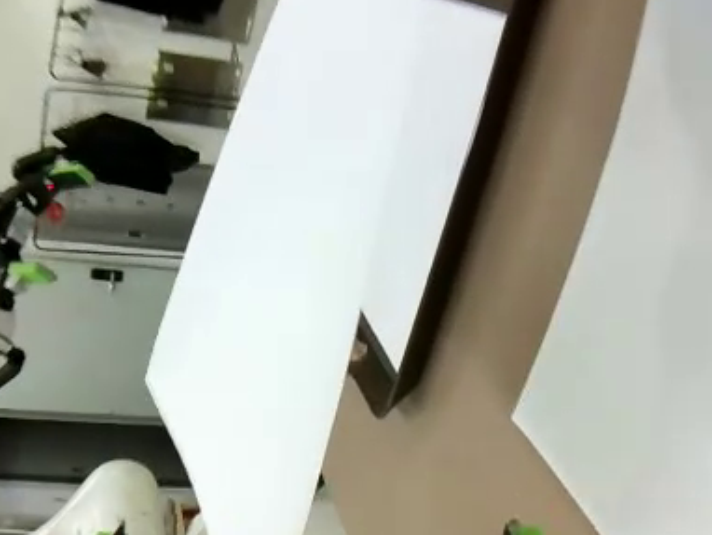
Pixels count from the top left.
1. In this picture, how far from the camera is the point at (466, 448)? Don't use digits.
Forty-six centimetres.
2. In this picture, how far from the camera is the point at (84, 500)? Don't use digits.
Seventy-nine centimetres.
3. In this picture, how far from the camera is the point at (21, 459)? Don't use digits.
Four hundred fifty-four centimetres.
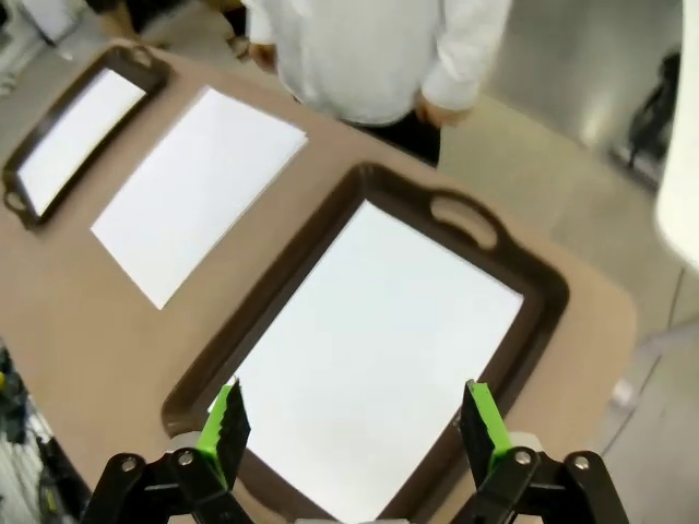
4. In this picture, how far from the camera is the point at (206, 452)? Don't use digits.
Ten centimetres.
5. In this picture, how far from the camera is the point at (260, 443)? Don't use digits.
Thirty-eight centimetres.
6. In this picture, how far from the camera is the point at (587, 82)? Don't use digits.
One hundred fifty-five centimetres.
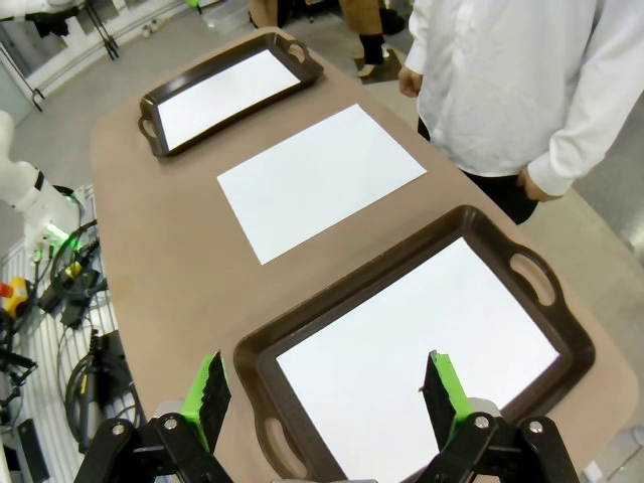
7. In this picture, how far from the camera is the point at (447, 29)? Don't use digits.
Fifty-two centimetres.
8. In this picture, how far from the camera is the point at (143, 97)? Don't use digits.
Seventy-seven centimetres.
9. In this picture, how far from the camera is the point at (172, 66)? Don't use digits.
Two hundred sixty-one centimetres.
